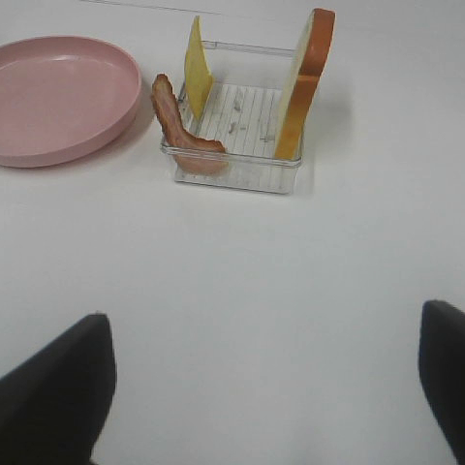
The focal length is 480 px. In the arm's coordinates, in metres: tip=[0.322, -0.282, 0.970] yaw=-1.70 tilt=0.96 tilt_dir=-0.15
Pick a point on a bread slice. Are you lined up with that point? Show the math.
Bread slice: at (314, 43)
Going straight down, the gripper lands: below the picture
Offset right in the picture ≈ 0.058 m
Offset up in the picture ≈ 0.315 m
Picture right, in the arm's axes = (cos(yaw), sin(yaw)) = (cos(-1.70), sin(-1.70)) = (-0.129, -0.992)
Picture up, in the arm's axes = (-sin(yaw), cos(yaw)) = (0.992, -0.129)
Move = offset right · picture right + offset up · picture up = 0.058 · (-0.129, -0.992) + 0.315 · (0.992, -0.129) = (0.305, -0.098) m
Goal = tip + move = (0.322, -0.282) + (0.305, -0.098) = (0.627, -0.380) m
Length of the move = √(0.305² + (-0.098)²) = 0.320 m
Lined up (within 0.02 m)? 0.320 ≥ 0.02, so no
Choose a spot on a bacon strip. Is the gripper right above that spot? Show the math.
Bacon strip: at (164, 99)
Going straight down, the gripper lands: below the picture
Offset right in the picture ≈ -0.072 m
Offset up in the picture ≈ 0.292 m
Picture right, in the arm's axes = (cos(yaw), sin(yaw)) = (cos(-1.70), sin(-1.70)) = (-0.129, -0.992)
Picture up, in the arm's axes = (-sin(yaw), cos(yaw)) = (0.992, -0.129)
Move = offset right · picture right + offset up · picture up = -0.072 · (-0.129, -0.992) + 0.292 · (0.992, -0.129) = (0.299, 0.034) m
Goal = tip + move = (0.322, -0.282) + (0.299, 0.034) = (0.621, -0.248) m
Length of the move = √(0.299² + 0.034²) = 0.301 m
Lined up (within 0.02 m)? 0.301 ≥ 0.02, so no
